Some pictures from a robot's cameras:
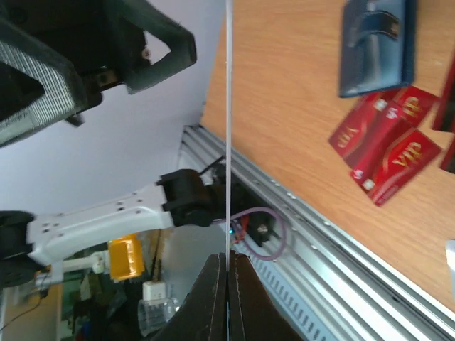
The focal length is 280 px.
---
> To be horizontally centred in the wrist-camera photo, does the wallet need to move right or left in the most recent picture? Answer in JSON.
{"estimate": "left"}
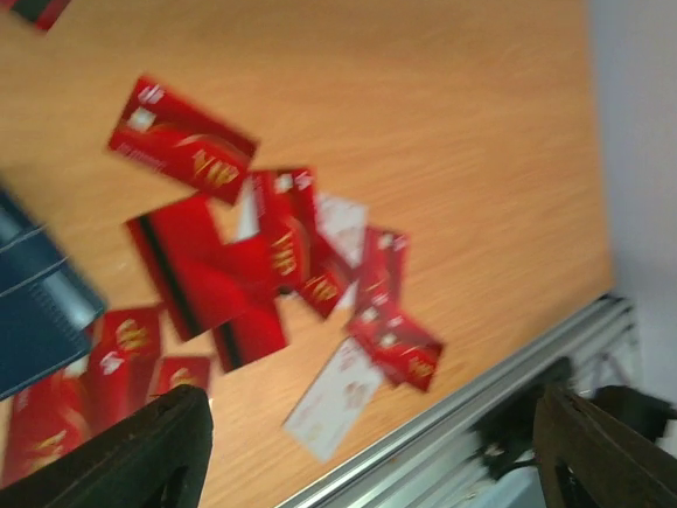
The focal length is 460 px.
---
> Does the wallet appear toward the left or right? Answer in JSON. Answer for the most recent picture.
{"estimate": "left"}
